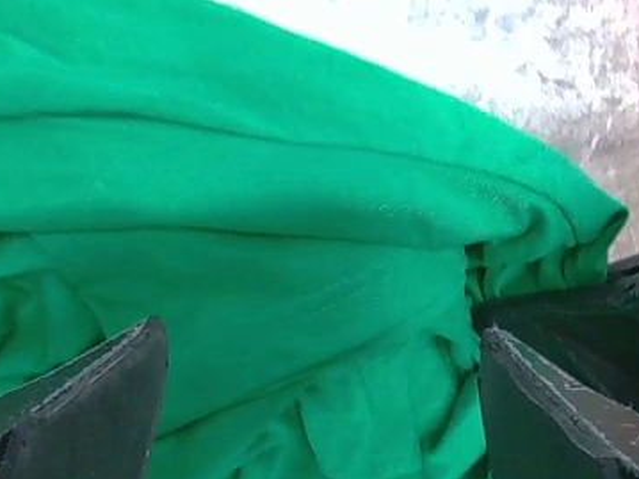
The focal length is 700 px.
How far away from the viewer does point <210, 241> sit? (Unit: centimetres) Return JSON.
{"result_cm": 18.8}
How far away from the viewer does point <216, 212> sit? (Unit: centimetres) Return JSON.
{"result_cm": 18.2}
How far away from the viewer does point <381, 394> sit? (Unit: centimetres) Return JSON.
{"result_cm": 25.3}
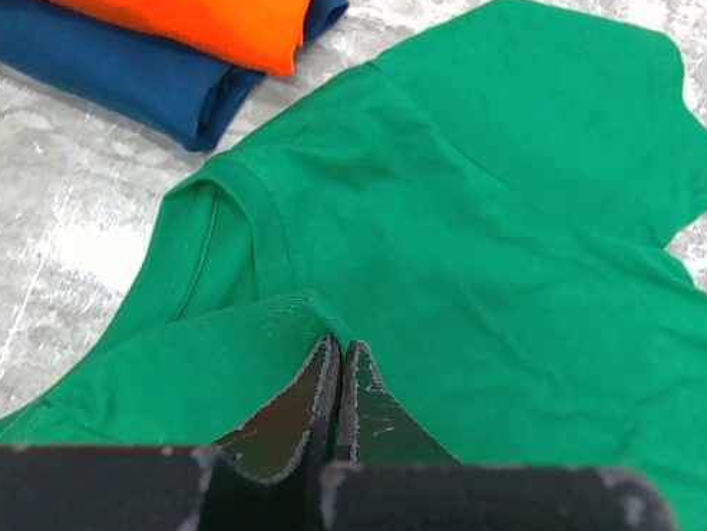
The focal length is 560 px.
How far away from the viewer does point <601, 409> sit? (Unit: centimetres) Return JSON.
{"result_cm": 29.9}
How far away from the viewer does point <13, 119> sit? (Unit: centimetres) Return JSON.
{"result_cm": 26.1}
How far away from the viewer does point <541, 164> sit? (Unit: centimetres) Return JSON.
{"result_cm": 31.0}
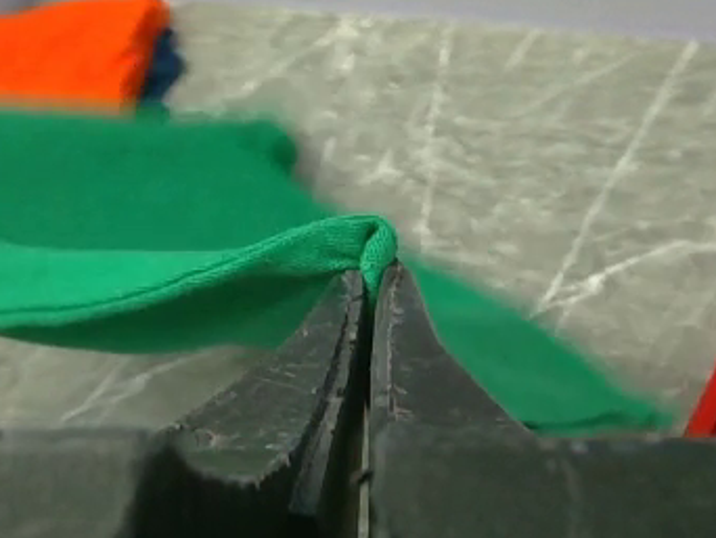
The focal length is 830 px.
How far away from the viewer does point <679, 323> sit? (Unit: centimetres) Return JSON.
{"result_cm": 61.5}
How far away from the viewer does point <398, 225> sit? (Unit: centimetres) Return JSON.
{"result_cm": 72.2}
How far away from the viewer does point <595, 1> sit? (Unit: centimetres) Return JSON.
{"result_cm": 74.6}
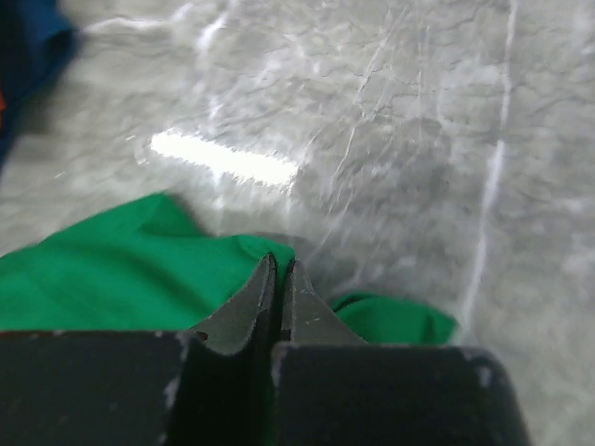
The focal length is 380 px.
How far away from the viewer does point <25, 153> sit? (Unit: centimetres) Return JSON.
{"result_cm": 18.0}
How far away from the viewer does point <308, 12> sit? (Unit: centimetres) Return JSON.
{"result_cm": 16.8}
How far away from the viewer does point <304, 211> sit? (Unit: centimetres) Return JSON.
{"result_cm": 17.6}
